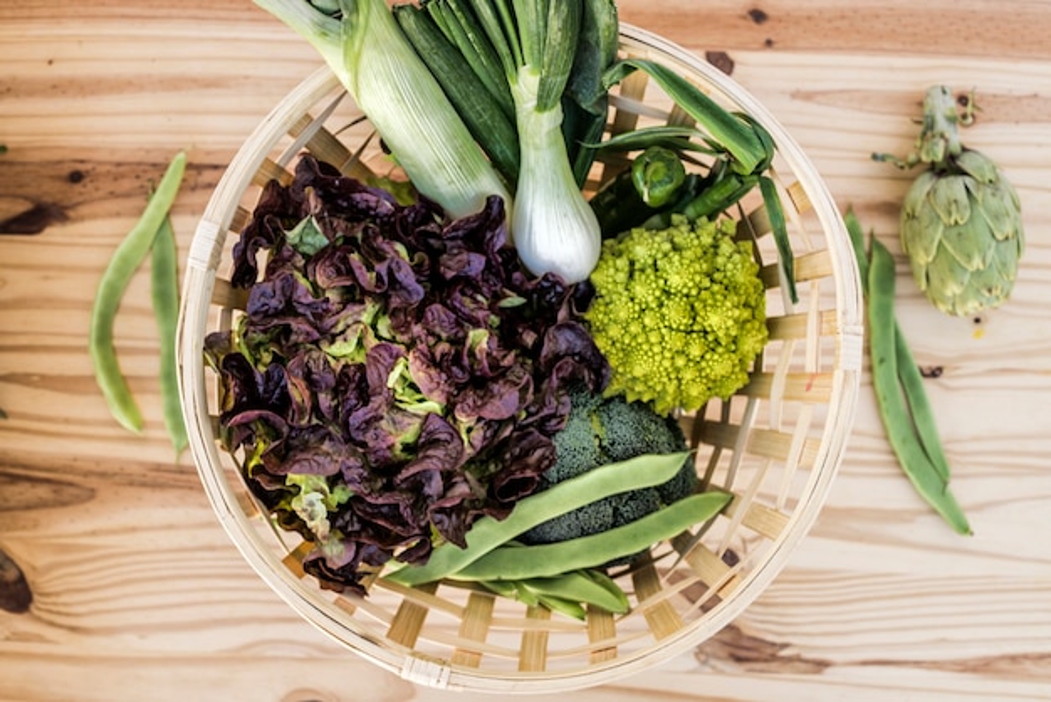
### The length of the green bean pod located at (544, 513) is what?
approximately 20.0cm

### what length is the artichoke located at (959, 215)
approximately 15.7cm

### What width must the gripper clear to close on the artichoke located at (959, 215)?
approximately 8.1cm

